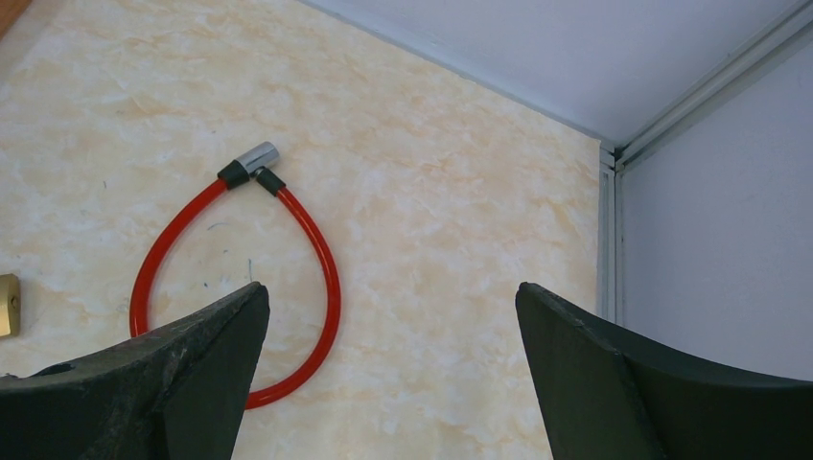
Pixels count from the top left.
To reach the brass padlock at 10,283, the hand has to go left.
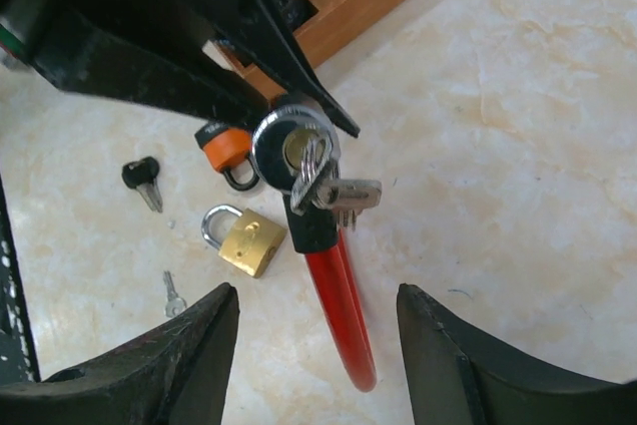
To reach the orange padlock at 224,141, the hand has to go left.
